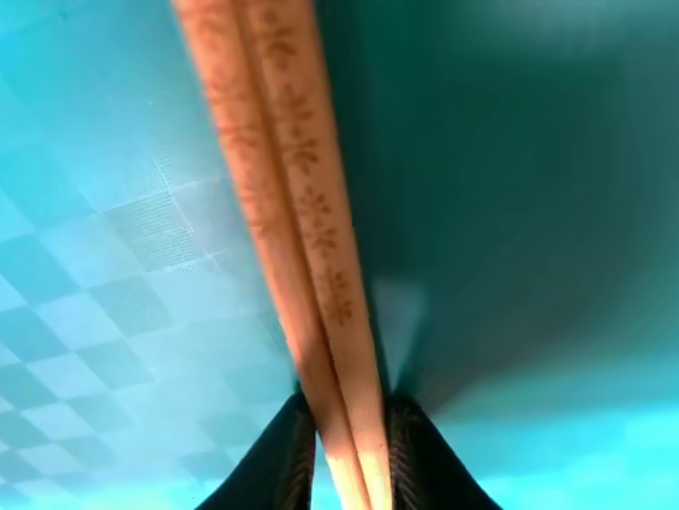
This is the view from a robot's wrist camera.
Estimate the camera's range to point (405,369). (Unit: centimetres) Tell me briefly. Close to 8.9 cm.
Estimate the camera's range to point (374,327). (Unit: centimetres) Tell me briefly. Close to 8.3 cm.
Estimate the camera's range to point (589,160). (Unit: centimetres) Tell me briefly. Close to 6.3 cm.
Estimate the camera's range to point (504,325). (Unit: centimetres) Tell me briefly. Close to 8.1 cm.
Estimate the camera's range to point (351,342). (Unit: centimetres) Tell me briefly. Close to 7.9 cm.
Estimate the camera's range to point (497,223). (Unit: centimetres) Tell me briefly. Close to 7.0 cm.
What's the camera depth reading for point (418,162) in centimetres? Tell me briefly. The depth is 6.5 cm.
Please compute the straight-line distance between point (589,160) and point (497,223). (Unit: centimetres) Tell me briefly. Around 1.5 cm, point to point.
